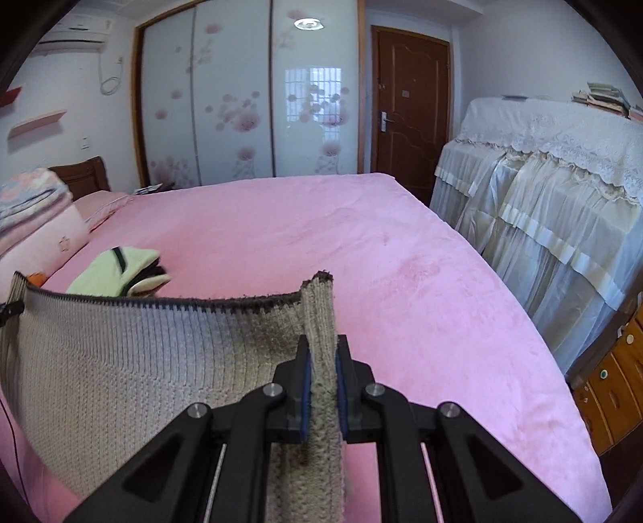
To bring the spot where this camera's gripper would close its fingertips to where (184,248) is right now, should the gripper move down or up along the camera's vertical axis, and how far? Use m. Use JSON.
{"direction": "up", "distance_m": 0.114}

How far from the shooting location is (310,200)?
3.021ft

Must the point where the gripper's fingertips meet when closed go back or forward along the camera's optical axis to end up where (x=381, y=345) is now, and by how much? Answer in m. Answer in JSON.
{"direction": "forward", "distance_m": 0.206}

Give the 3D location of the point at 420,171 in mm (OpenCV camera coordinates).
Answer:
(1150, -1218, 2526)

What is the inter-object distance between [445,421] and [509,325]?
16.18 inches

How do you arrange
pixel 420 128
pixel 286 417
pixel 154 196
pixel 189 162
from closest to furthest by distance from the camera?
pixel 286 417 < pixel 154 196 < pixel 189 162 < pixel 420 128

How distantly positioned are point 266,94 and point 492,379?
2.19 m

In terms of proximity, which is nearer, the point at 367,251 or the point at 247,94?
the point at 367,251

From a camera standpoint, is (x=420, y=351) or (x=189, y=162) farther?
(x=189, y=162)

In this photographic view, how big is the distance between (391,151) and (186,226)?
2.39 metres

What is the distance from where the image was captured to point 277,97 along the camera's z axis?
158.4cm

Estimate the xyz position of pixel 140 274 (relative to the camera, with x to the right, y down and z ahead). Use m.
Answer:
(-0.400, -0.004, 0.432)

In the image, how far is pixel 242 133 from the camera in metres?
1.74

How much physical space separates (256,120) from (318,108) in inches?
20.49

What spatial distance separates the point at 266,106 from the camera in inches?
63.91

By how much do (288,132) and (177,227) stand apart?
1.43 meters

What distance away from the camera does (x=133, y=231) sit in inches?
31.42

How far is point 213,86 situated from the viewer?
1.47 meters

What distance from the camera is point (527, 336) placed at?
0.31 m

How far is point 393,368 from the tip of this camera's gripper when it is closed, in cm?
21.2

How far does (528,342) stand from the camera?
302 millimetres

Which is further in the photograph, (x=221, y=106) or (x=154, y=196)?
(x=221, y=106)

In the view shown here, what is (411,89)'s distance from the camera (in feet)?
6.49

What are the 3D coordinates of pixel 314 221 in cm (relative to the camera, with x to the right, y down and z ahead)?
(-2.4, -16.3, 72.4)

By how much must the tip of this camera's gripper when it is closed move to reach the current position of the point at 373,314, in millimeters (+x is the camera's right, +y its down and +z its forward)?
(83, 26, 261)

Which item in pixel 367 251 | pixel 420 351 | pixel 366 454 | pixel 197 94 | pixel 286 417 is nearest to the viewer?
pixel 286 417

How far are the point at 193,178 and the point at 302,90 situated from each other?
125.2cm
